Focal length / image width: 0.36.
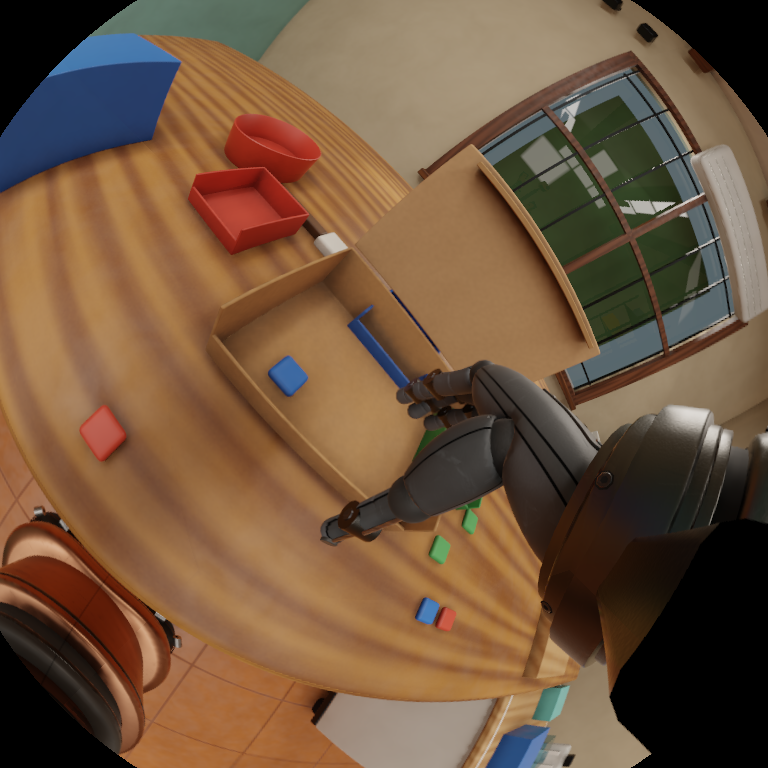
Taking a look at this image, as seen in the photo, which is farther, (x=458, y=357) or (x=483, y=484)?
(x=458, y=357)

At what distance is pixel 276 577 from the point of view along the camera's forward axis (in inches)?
6.01

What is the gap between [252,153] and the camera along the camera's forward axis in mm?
237

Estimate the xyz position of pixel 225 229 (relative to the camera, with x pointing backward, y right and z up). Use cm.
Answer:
(-20.1, -14.9, 14.6)

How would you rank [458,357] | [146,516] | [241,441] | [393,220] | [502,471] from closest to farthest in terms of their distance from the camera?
1. [502,471]
2. [146,516]
3. [241,441]
4. [393,220]
5. [458,357]

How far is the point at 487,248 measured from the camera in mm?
203

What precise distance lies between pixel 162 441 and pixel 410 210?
10.41 inches

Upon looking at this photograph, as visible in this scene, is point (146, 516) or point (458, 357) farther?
point (458, 357)

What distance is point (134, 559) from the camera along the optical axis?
9.3cm

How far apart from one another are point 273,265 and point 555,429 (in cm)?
28.2

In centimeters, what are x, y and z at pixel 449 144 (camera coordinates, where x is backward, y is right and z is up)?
(-123.8, 41.3, 151.1)

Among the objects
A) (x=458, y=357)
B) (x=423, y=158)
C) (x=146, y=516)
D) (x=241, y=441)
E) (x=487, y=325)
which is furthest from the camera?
(x=423, y=158)

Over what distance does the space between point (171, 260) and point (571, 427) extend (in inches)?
11.28

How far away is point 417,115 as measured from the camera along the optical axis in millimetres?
1166

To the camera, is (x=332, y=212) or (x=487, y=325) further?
(x=332, y=212)

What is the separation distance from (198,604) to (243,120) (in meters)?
0.561

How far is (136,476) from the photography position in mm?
116

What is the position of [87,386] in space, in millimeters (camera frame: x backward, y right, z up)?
(-105, -195, -2)

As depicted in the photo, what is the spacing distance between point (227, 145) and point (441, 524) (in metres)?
0.570

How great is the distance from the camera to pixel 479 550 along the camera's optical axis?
0.315 metres

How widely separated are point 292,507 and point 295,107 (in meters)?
0.914

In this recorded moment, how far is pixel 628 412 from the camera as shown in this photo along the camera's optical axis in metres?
1.696

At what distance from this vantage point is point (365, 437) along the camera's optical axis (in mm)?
254
